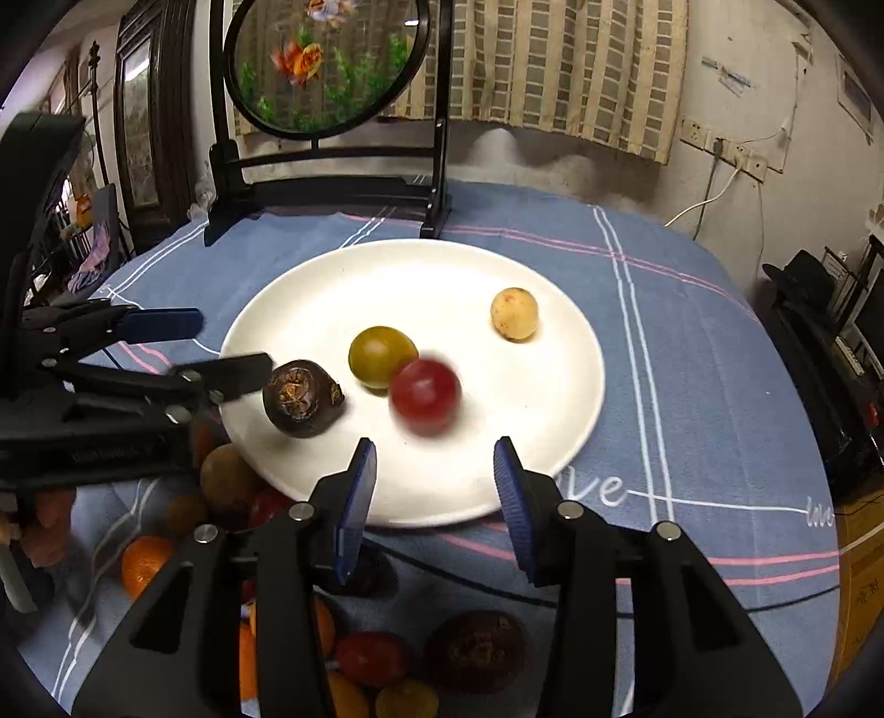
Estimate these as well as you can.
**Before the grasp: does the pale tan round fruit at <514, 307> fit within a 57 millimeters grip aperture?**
Yes.

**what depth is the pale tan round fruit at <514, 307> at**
234 millimeters.

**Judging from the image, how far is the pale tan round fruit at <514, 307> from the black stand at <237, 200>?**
478 millimeters.

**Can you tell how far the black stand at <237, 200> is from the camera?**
432 millimeters.

